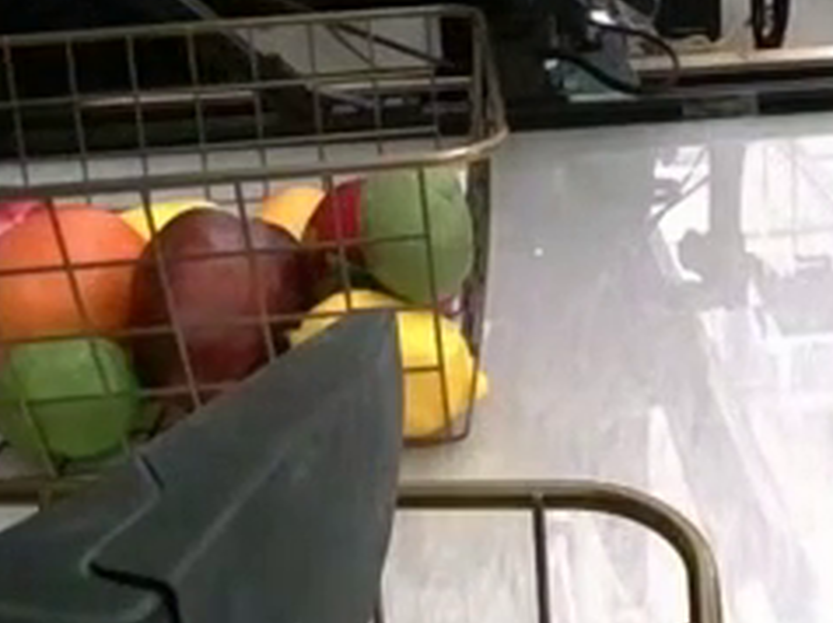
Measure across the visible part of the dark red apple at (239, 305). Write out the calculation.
Real span ≈ 6.0 cm
Edges: (136, 290), (299, 314)
Span in pixels = √((299 - 136)² + (314 - 290)²) = 165 px
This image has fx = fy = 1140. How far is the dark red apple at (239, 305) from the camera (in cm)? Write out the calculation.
Depth = focal length × real span / span in pixels = 1140 × 6.0 / 165 = 41.5 cm
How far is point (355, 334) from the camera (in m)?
0.098
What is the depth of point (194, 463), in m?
0.073
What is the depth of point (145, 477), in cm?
7.1
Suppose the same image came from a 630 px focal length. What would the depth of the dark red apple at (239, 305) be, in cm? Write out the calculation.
Depth = focal length × real span / span in pixels = 630 × 6.0 / 165 = 22.9 cm
